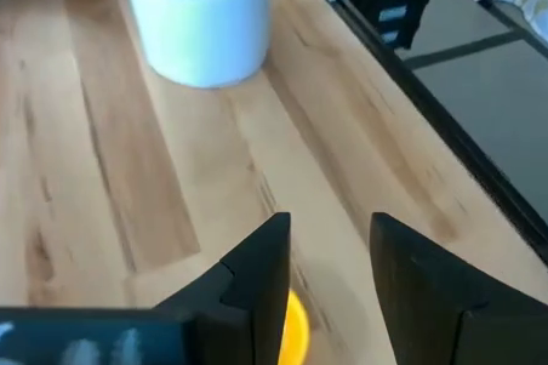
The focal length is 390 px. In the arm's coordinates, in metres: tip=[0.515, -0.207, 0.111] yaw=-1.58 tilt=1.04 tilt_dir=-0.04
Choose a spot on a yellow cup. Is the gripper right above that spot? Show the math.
Yellow cup: pixel (296, 337)
Going straight down, the gripper lands at: (308, 343)
Gap right in the image ≈ -0.006 m
Gap up in the image ≈ 0.002 m
Image right, in the arm's axes = (cos(yaw), sin(yaw)) = (cos(-1.58), sin(-1.58)) = (-0.009, -1.000)
Image up, in the arm's axes = (-sin(yaw), cos(yaw)) = (1.000, -0.009)
Move = gap right × image right + gap up × image up = -0.006 × (-0.009, -1.000) + 0.002 × (1.000, -0.009) = (0.002, 0.006) m
Goal = tip + move = (0.515, -0.207) + (0.002, 0.006) = (0.517, -0.201) m
Distance to move = √(0.002² + 0.006²) = 0.006 m
Lined up (within 0.02 m)? 0.006 < 0.02, so yes
